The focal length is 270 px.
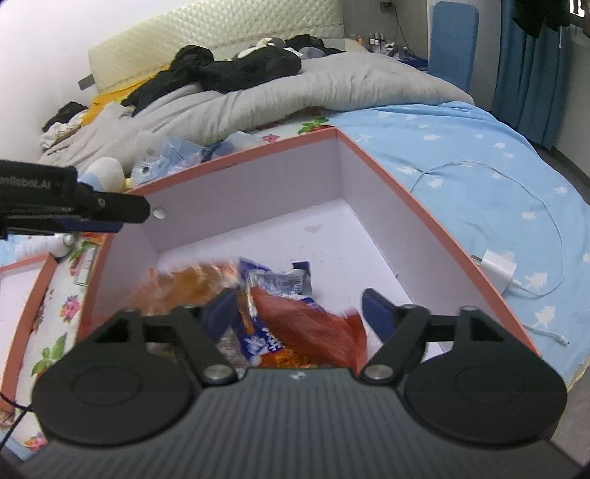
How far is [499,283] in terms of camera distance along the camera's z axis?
243 mm

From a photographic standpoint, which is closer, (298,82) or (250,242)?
(250,242)

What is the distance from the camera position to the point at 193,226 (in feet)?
1.249

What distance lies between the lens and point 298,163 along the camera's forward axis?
363mm

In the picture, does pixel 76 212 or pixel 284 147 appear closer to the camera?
pixel 76 212

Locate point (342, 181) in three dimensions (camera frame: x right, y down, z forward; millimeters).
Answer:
(63, -68, 392)

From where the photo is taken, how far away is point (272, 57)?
74.7 centimetres

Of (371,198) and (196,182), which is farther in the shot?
(196,182)

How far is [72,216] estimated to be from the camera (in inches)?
4.14

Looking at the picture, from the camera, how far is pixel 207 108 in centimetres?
62.2

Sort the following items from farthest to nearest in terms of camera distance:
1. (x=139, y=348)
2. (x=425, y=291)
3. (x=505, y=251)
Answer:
(x=505, y=251) > (x=425, y=291) > (x=139, y=348)

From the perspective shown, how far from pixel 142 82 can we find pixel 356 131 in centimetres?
158.2

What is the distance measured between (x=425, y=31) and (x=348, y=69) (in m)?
1.181

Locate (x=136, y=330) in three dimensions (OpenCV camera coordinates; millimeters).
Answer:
(-50, 32, 69)

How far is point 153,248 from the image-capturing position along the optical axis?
0.373 m

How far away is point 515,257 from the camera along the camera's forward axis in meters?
0.278

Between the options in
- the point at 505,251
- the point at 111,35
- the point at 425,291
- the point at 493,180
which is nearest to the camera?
the point at 425,291

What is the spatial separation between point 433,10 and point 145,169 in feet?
5.747

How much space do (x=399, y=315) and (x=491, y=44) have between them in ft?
7.596

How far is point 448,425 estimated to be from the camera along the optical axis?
0.117 feet

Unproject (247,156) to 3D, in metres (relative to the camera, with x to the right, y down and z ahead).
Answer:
(-0.066, -0.091, 0.339)

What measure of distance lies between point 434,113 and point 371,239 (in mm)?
474

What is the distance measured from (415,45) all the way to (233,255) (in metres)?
1.896
